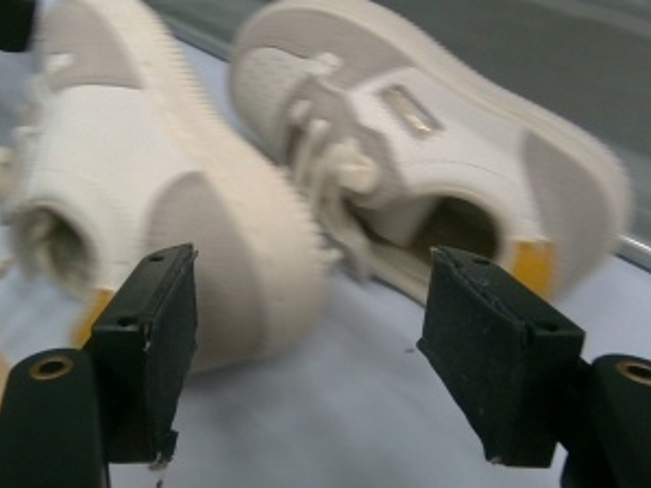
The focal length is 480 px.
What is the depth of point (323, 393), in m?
0.152
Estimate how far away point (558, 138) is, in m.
0.142
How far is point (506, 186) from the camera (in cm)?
13.1
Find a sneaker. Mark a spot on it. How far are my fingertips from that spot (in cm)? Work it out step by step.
Where the fingertips would meet: pixel (302, 288), depth ~ 11.2 cm
Sneaker: pixel (430, 160), depth ~ 13.6 cm
Forward = object depth - fingertip depth = 13.6 - 11.2 = 2.4 cm
Right of the fingertips ~ 3.9 cm
Down from the fingertips ~ -3.6 cm
Distance = sqrt(forward**2 + right**2 + down**2) = sqrt(2.4**2 + 3.9**2 + (-3.6)**2) = 5.8 cm
